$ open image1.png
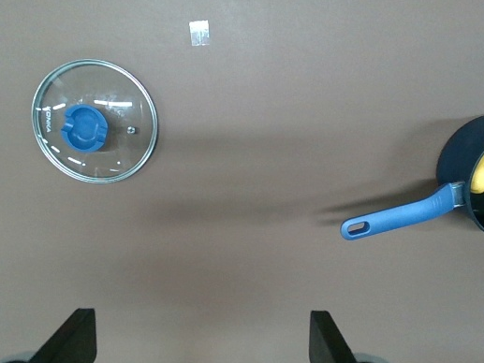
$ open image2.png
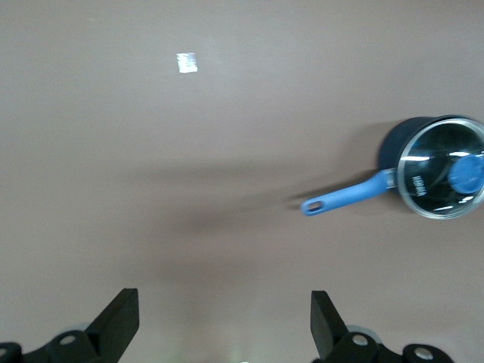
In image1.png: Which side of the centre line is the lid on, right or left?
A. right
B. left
B
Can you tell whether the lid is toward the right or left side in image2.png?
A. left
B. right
B
